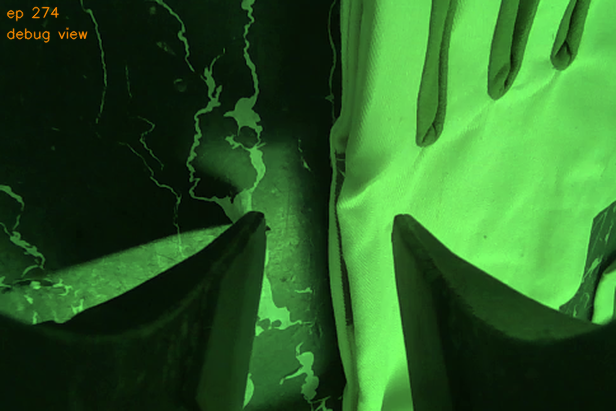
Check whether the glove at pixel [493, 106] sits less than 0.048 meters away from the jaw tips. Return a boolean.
False
